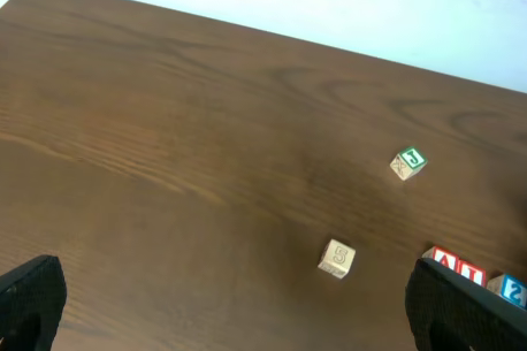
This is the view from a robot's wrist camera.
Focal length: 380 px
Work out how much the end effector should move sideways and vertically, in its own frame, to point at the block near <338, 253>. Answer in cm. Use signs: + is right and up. [12.2, -22.9]
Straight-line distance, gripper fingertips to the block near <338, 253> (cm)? 36.6
